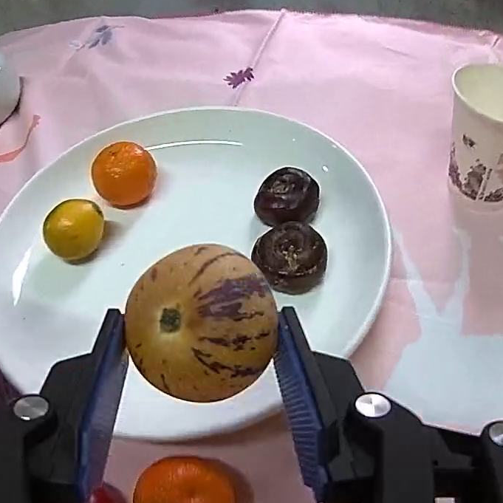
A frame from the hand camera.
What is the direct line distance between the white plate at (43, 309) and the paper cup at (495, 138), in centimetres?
Just about 29.5 cm.
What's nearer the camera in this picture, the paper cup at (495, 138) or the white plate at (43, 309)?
That's the paper cup.
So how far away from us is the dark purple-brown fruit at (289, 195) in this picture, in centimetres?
Approximately 28.0 cm.
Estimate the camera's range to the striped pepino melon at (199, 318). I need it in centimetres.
10.3 cm from the camera.
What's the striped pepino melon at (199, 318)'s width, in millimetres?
38 mm
